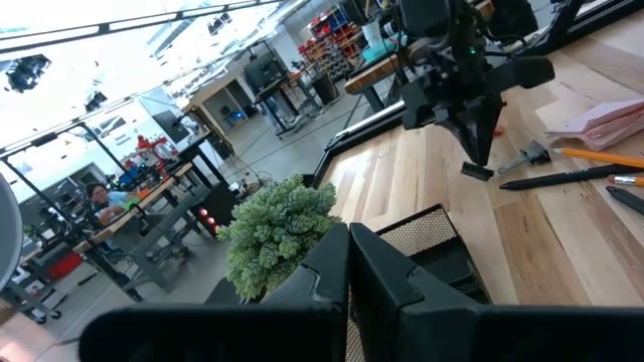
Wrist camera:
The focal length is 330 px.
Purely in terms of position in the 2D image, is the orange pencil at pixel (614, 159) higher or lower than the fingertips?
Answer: Higher
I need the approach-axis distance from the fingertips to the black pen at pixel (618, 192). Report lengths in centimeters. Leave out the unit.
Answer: 15.8
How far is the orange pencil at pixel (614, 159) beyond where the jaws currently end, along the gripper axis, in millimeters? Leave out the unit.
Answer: 194
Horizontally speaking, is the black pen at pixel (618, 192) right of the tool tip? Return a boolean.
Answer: True
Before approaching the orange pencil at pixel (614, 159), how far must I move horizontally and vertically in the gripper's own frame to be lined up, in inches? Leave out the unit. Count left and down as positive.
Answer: -10.2, 1.0
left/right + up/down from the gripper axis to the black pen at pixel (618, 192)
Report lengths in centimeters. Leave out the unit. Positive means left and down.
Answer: -23.8, 4.5
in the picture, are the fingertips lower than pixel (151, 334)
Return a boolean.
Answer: False
